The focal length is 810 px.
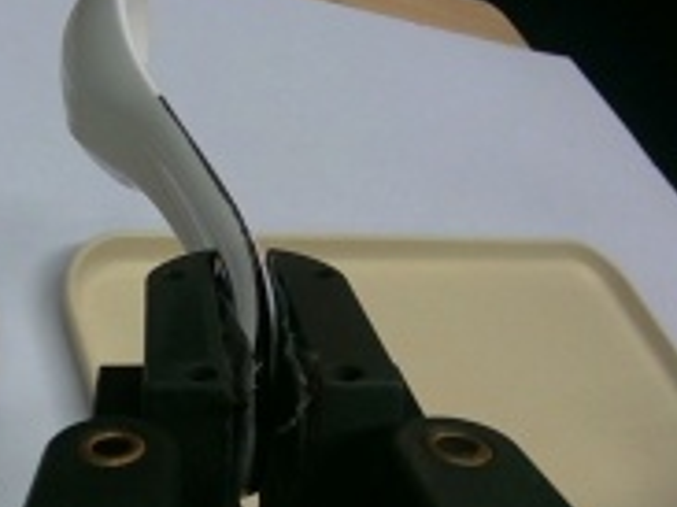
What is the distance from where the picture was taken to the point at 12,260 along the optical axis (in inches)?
11.08

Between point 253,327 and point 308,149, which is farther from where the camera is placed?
point 308,149

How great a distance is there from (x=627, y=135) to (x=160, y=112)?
68.4 cm

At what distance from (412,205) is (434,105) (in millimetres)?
123

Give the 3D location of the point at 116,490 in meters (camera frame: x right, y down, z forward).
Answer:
(-0.018, 0.020, 0.064)

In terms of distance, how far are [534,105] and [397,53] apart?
0.137 meters

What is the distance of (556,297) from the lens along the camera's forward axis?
1.631ft

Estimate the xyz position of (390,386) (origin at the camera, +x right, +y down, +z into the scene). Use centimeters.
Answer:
(0.5, 1.4, 8.5)

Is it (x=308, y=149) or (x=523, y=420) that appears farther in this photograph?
(x=308, y=149)

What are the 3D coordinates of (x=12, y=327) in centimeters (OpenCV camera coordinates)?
(-11.3, 2.6, 26.5)

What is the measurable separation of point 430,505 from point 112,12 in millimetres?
93

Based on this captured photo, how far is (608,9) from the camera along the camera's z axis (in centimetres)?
122.2

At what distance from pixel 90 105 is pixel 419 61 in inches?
19.56

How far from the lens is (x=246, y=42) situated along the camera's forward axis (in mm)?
478

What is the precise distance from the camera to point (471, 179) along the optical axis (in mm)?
532

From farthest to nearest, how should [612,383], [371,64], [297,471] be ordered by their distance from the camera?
[371,64] > [612,383] > [297,471]

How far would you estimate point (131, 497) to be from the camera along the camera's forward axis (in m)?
0.063

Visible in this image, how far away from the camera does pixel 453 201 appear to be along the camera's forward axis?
1.647 ft

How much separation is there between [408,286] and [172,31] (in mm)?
188

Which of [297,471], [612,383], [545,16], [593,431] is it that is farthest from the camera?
[545,16]

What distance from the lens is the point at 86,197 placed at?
324mm

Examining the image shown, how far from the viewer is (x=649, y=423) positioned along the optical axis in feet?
1.546

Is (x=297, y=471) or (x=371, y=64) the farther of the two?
(x=371, y=64)
